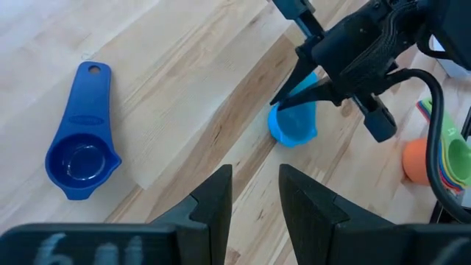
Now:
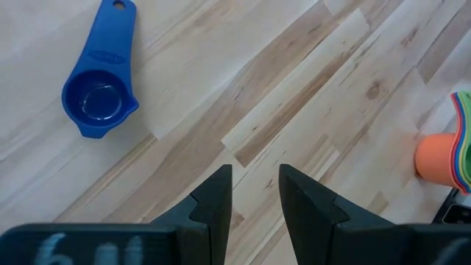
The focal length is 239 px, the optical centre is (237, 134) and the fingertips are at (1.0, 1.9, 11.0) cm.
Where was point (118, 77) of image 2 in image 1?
[98, 137]
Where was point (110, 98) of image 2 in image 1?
[93, 157]
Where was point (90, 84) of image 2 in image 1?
[72, 147]
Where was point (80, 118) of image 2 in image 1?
[65, 182]
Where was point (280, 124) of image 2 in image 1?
[262, 155]
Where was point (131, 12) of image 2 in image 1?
[106, 74]
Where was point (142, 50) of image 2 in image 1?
[120, 107]
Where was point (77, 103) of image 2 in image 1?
[62, 168]
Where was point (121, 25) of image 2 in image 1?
[98, 87]
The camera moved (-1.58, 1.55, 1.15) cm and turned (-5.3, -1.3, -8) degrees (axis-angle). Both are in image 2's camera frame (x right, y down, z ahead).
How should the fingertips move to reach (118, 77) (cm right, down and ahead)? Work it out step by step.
In image 1: (98, 137)
Lens distortion: small
With the camera's turn undone = (98, 137) rotated by (5.3, 1.3, 8) degrees = (107, 96)
Shift in y = 96 - 77 = 19 px
Pixels from centre = 96 - 134 = -38 px
Depth = (focal length · move down - pixels from centre · move ahead) / shift = (239 · 1.55 - (-38) · 1.15) / 19 = (370.45 - (-43.7)) / 19 = 414.15 / 19 = 21.8 cm
Right of the camera = (x - centre x) · depth / focal length = (118 - 237) · 21.8 / 239 = -10.9 cm
Down from the camera = (y - centre y) · depth / focal length = (77 - 134) · 21.8 / 239 = -5.2 cm
From the fingertips = (right, down, depth) - fingertips = (-10.9, -5.2, 21.8) - (1.0, 1.9, 11.0) = (-11.9, -7.1, 10.8) cm
If I closed now, would that point be between the fingertips? no
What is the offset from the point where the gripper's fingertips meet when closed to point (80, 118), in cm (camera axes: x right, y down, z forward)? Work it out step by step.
In image 1: (65, 182)
Lens distortion: small
With the camera's turn undone = (65, 182) rotated by (5.3, 1.3, 8) degrees = (71, 136)
Shift in y = 136 - 118 = 18 px
Pixels from centre = 136 - 134 = 2 px
Depth = (focal length · move down - pixels from centre · move ahead) / shift = (239 · 1.55 - 2 · 1.15) / 18 = (370.45 - 2.3) / 18 = 368.15 / 18 = 20.5 cm
Right of the camera = (x - centre x) · depth / focal length = (80 - 237) · 20.5 / 239 = -13.5 cm
Down from the camera = (y - centre y) · depth / focal length = (118 - 134) · 20.5 / 239 = -1.4 cm
From the fingertips = (right, down, depth) - fingertips = (-13.5, -1.4, 20.5) - (1.0, 1.9, 11.0) = (-14.5, -3.3, 9.5) cm
If I closed now, would that point be between the fingertips? no
